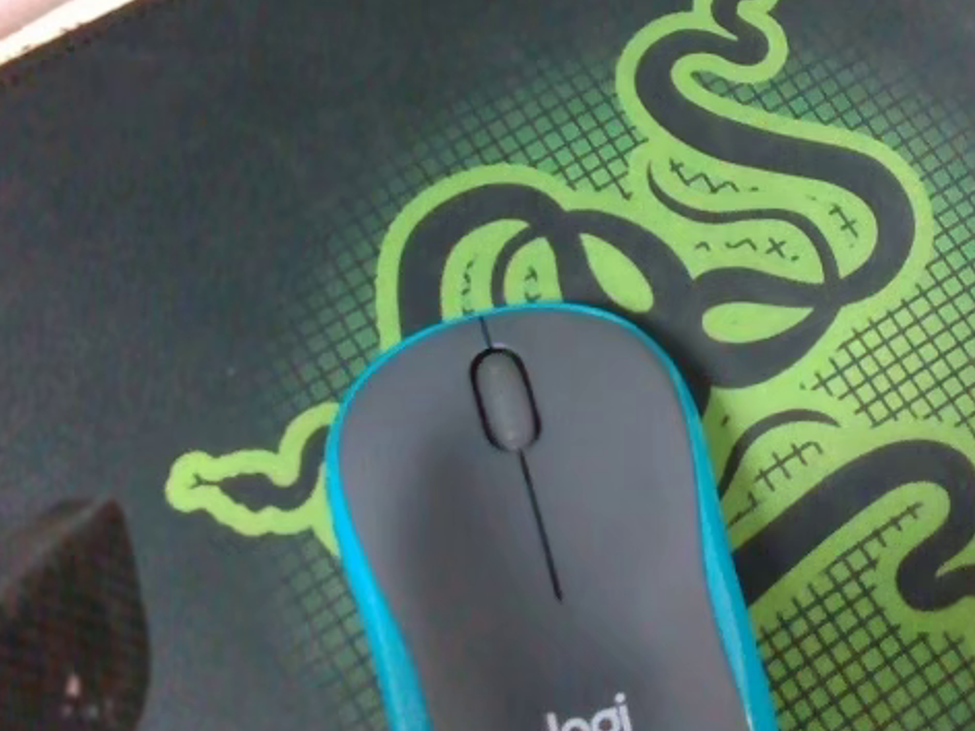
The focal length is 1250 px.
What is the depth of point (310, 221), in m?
0.22
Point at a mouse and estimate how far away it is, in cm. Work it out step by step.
Pixel: (517, 473)
Edges: (357, 603), (716, 510)
Apparent size = sqrt((716 - 357)**2 + (603 - 510)**2) = 371 px
Real size ~ 5.3 cm
Distance = focal length * real size / apparent size = 1250 * 5.3 / 371 = 17.9 cm
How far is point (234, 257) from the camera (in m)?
0.22
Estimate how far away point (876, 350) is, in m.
0.22
